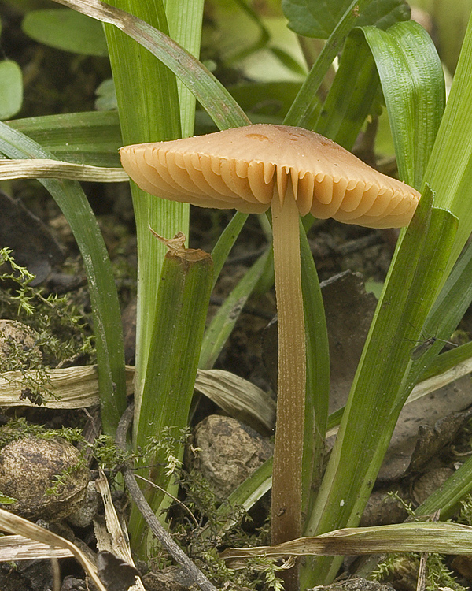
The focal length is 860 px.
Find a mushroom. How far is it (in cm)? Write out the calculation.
Position in the image: (289, 196)
Edge pixels: (261, 124), (299, 537)
Size in the image = √((299 − 261)² + (537 − 124)²) = 415 px
True size ≈ 5.4 cm
Distance = focal length × true size ÷ size in the image = 860 × 5.4 ÷ 415 = 11.2 cm
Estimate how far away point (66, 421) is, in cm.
13.7
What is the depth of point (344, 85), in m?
0.145
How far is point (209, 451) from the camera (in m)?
0.134
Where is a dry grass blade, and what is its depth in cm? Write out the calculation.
Position in the image: (237, 398)
Edge pixels: (197, 373), (274, 421)
Size in the image = √((274 − 197)² + (421 − 373)²) = 91 px
True size ≈ 1.5 cm
Distance = focal length × true size ÷ size in the image = 860 × 1.5 ÷ 91 = 14.2 cm
